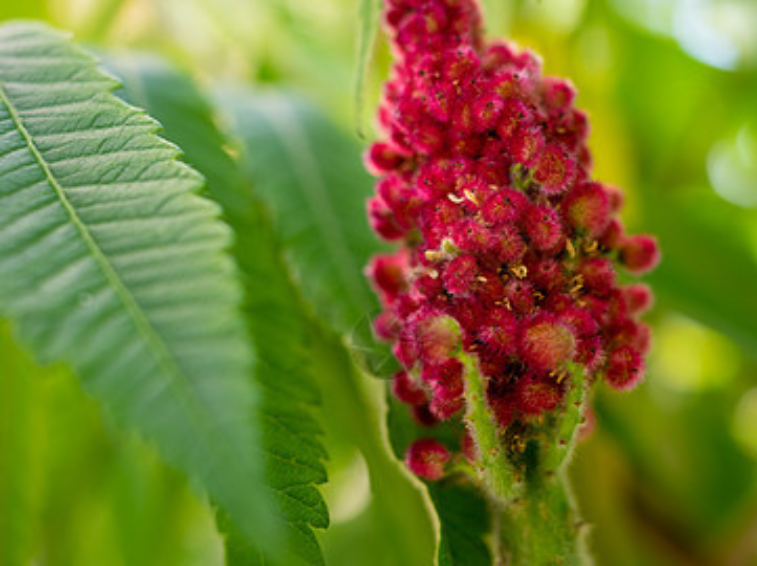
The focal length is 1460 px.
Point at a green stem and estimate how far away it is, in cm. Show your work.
Position in the image: (487, 437)
Endpoints: (462, 353), (506, 502)
Apparent size = sqrt((506 - 462)^2 + (502 - 353)^2) = 155 px
Actual size ≈ 2.4 cm
Depth = focal length * actual size / apparent size = 1460 * 2.4 / 155 = 22.6 cm
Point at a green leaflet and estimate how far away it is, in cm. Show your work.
Position in the image: (315, 210)
Endpoints: (271, 95), (380, 372)
Apparent size = sqrt((380 - 271)^2 + (372 - 95)^2) = 298 px
Actual size ≈ 5.9 cm
Depth = focal length * actual size / apparent size = 1460 * 5.9 / 298 = 28.9 cm
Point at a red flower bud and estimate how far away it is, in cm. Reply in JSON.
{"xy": [546, 344], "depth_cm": 22.5}
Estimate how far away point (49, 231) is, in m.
0.207
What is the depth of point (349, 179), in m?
0.299
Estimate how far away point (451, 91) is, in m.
0.247
